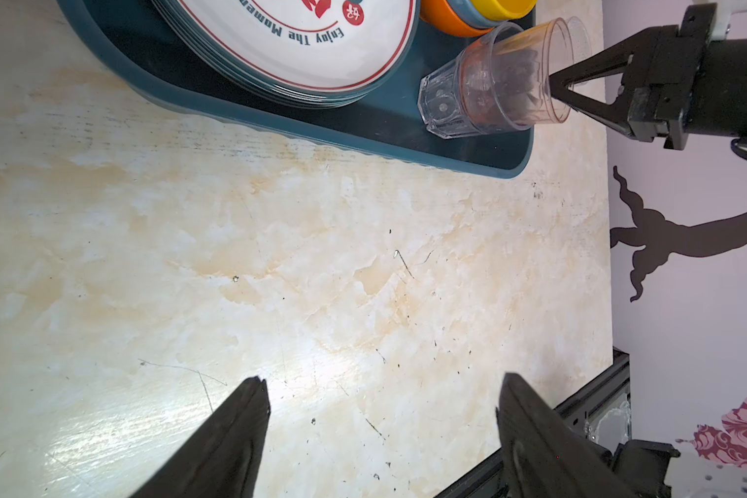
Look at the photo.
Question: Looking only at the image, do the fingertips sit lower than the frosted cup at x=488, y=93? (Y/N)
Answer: Y

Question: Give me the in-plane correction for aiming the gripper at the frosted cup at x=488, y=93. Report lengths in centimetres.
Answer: 9.2 cm right / 4.6 cm up

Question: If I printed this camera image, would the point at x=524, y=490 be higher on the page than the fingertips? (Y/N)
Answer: N

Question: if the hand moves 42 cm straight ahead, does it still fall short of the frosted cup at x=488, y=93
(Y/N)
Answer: N

